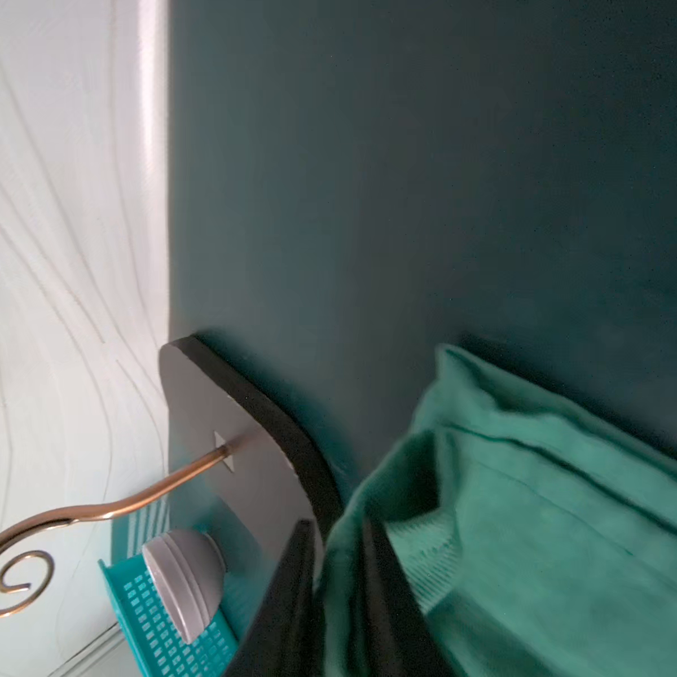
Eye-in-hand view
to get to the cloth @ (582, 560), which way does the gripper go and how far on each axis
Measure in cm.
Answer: right 8.2; down 2.5; forward 1.5
